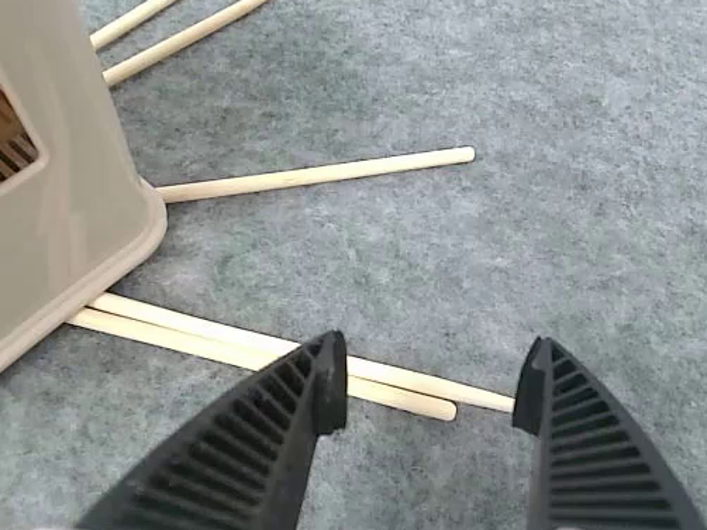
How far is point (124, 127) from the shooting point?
23.5cm

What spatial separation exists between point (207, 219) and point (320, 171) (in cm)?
4.2

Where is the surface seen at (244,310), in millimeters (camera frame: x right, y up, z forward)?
(-33, -14, 199)

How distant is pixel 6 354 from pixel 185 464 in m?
0.11

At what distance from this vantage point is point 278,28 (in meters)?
0.27

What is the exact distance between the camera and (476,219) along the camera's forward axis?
219mm

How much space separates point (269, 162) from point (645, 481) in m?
0.17

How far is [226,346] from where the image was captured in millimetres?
190

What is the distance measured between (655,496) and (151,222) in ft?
0.51

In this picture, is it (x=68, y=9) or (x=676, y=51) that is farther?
(x=676, y=51)

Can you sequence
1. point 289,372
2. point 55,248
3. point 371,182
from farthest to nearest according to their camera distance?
1. point 371,182
2. point 55,248
3. point 289,372

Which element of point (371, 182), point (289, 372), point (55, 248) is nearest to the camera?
point (289, 372)

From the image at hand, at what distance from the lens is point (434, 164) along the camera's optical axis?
23.0 centimetres

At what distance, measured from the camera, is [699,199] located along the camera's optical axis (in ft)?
0.74

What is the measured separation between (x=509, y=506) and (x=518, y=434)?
19mm

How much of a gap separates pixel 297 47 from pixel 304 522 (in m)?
0.18

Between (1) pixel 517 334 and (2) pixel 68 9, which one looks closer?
(2) pixel 68 9

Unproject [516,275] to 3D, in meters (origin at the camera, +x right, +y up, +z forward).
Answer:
(0.053, -0.003, 0.208)

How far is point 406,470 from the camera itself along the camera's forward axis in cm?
17.7

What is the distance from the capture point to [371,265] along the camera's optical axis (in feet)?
0.69

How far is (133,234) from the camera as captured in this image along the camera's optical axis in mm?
191

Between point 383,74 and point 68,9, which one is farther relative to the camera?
point 383,74

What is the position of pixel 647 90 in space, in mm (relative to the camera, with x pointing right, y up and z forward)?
(119, 71, 254)
